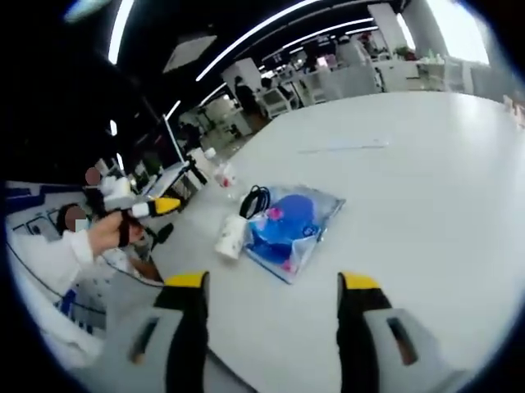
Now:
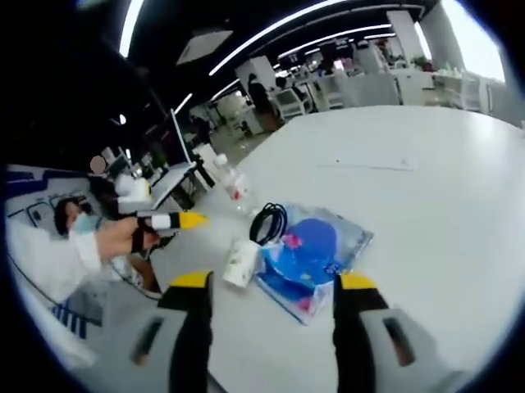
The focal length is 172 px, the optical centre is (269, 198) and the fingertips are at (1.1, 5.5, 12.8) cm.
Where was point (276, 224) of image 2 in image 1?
[261, 202]
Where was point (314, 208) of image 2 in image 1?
[294, 186]
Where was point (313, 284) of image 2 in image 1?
[291, 240]
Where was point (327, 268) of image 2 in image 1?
[304, 230]
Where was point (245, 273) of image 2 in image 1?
[235, 244]
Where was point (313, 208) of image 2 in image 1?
[293, 186]
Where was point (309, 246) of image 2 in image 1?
[290, 216]
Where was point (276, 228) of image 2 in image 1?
[260, 205]
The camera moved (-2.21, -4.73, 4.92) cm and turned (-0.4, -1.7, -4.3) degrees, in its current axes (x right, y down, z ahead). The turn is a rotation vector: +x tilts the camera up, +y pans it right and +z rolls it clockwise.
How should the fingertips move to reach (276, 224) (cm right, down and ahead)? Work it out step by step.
In image 1: (261, 202)
Lens distortion: small
Corrected for the turn = (261, 202) rotated by (0.4, 1.7, 4.3) degrees = (266, 200)
Parallax in y = 200 - 224 = -24 px
Pixels from centre = 200 - 198 = 2 px
Depth = (focal length * move down - pixels from centre * move ahead) / parallax = (172 * (-4.73) - 2 * 4.92) / (-24) = (-813.56 - 9.84) / (-24) = -823.4 / (-24) = 34.3 cm
Right of the camera = (x - centre x) * depth / focal length = (276 - 269) * 34.3 / 172 = 1.4 cm
Down from the camera = (y - centre y) * depth / focal length = (224 - 198) * 34.3 / 172 = 5.2 cm
From the fingertips = (right, down, depth) - fingertips = (1.4, 5.2, 34.3) - (1.1, 5.5, 12.8) = (0.3, -0.3, 21.5) cm
If I closed now, would that point be between the fingertips? no
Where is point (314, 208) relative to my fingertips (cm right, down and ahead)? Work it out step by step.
In image 1: (294, 186)
Lens distortion: small
Corrected for the turn = (294, 186) rotated by (0.4, 1.7, 4.3) degrees = (300, 187)
Parallax in y = 187 - 208 = -21 px
Pixels from centre = 187 - 198 = -11 px
Depth = (focal length * move down - pixels from centre * move ahead) / parallax = (172 * (-4.73) - (-11) * 4.92) / (-21) = (-813.56 - (-54.12)) / (-21) = -759.44 / (-21) = 36.2 cm
Right of the camera ≈ 9.7 cm
Down from the camera ≈ 2.0 cm
From the fingertips = (right, down, depth) - fingertips = (9.7, 2.0, 36.2) - (1.1, 5.5, 12.8) = (8.6, -3.5, 23.4) cm
If I closed now, would that point be between the fingertips? no
